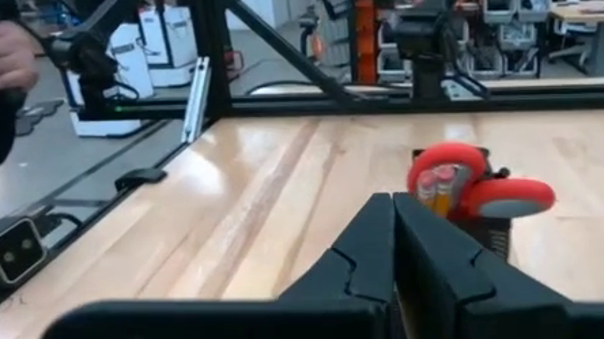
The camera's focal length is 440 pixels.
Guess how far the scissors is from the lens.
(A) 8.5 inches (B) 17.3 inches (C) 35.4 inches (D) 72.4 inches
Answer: (A)
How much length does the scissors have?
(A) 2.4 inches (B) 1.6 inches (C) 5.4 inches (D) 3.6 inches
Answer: (A)
